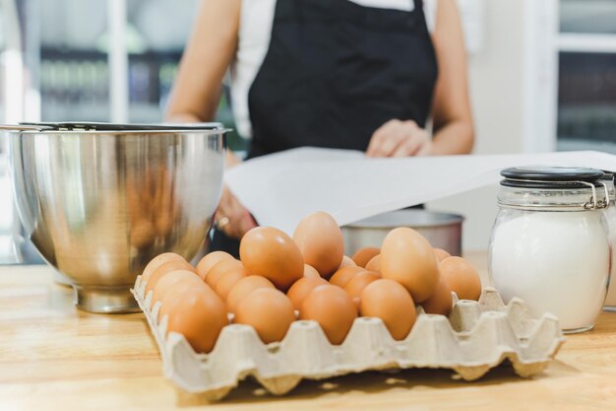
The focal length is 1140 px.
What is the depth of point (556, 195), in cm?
94.9
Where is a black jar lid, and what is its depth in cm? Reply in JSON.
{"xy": [551, 176], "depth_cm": 93.8}
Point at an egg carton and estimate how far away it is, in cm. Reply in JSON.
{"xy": [361, 347], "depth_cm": 83.3}
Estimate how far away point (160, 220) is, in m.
1.058
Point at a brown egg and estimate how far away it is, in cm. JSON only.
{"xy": [409, 262], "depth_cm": 88.2}
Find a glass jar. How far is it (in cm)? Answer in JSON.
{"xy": [553, 241], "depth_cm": 95.3}
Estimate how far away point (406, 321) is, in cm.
85.5
